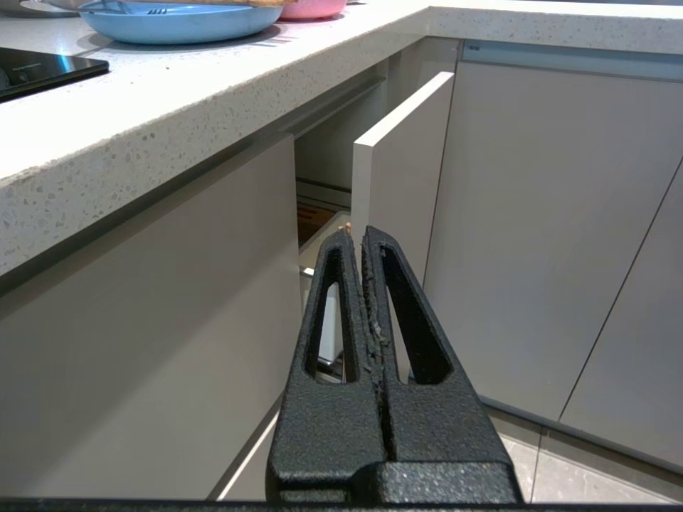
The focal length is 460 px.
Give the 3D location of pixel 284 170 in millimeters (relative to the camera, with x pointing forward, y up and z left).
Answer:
(451, 84, 58)

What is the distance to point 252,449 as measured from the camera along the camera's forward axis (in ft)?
1.812

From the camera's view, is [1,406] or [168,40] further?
[168,40]

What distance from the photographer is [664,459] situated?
0.904 m

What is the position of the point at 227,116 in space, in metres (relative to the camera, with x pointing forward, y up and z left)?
(0.313, 0.096, 0.079)

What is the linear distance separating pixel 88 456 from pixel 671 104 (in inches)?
29.62

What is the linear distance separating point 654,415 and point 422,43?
77.2cm

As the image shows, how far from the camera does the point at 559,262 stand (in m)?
0.789

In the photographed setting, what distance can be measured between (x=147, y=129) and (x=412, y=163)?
0.376 m

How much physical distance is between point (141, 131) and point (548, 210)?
26.26 inches

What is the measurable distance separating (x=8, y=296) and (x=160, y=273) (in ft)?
0.342

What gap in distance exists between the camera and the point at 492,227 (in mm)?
804

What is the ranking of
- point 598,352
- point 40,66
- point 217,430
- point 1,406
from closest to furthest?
point 1,406 < point 40,66 < point 217,430 < point 598,352

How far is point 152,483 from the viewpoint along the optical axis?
379 mm

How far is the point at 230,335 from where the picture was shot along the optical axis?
1.429 feet

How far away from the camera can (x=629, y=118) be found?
2.112 feet

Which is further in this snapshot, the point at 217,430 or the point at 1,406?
the point at 217,430

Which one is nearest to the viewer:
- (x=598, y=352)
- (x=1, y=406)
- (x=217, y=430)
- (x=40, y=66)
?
(x=1, y=406)

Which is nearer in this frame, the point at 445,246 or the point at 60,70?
the point at 60,70

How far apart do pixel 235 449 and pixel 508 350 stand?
61.1 cm

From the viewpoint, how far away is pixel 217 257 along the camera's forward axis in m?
0.381

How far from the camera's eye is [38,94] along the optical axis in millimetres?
278

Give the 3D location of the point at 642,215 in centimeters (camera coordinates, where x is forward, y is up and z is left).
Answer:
(70.1, 5.9, -43.9)
